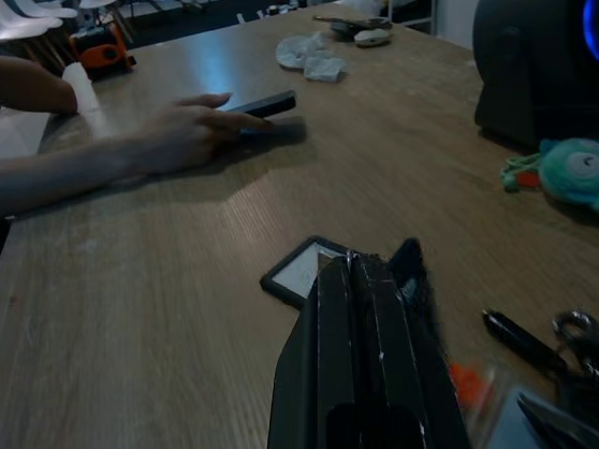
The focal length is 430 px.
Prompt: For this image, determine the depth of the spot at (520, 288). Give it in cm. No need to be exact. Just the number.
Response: 27

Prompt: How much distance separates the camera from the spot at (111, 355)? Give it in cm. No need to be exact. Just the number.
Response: 29

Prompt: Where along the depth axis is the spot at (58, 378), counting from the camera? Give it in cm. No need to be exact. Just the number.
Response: 29

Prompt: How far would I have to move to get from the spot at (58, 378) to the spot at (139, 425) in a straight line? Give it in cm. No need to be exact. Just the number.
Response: 8

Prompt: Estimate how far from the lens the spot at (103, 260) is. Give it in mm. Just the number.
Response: 380

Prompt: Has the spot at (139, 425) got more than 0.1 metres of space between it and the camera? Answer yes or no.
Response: Yes.

